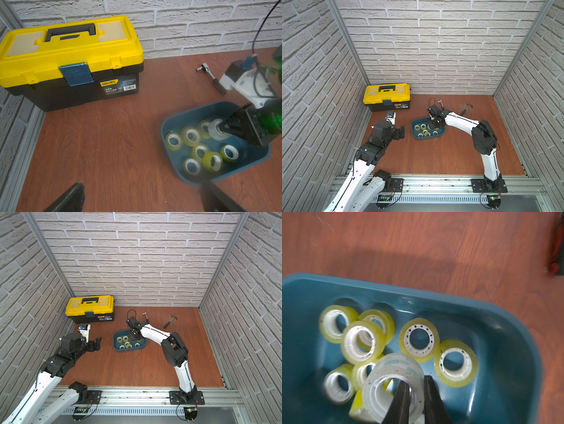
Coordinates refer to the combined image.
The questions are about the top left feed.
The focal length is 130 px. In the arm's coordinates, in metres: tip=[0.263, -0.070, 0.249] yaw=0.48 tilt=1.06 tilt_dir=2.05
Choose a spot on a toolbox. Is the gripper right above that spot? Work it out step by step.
Toolbox: at (68, 50)
Going straight down, the gripper lands at: (143, 198)
Gap right in the image ≈ -0.177 m
Gap up in the image ≈ 0.270 m
Image right, in the arm's axes = (cos(yaw), sin(yaw)) = (cos(0.48), sin(0.48)) = (0.887, 0.462)
Image up, in the arm's axes = (-sin(yaw), cos(yaw)) = (-0.462, 0.887)
Move = gap right * image right + gap up * image up = -0.177 * (0.887, 0.462) + 0.270 * (-0.462, 0.887) = (-0.282, 0.158) m
Target = tip + move = (0.263, -0.070) + (-0.282, 0.158) = (-0.019, 0.088) m
Length of the move = sqrt((-0.282)^2 + 0.158^2) = 0.323 m
Lined up (within 0.02 m)? 0.323 >= 0.02, so no
